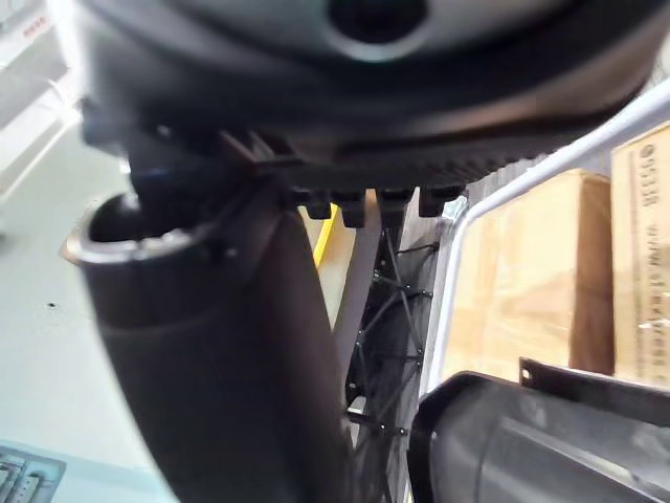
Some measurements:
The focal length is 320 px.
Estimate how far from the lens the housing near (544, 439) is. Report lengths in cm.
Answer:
Roughly 13.2 cm.
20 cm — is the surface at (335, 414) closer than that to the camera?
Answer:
Yes.
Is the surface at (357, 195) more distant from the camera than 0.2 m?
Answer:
No.
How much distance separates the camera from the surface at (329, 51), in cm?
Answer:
Roughly 4.5 cm.
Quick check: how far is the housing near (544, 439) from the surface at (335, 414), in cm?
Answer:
Roughly 11.0 cm.
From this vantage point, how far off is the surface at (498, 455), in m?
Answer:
Roughly 0.151 m.
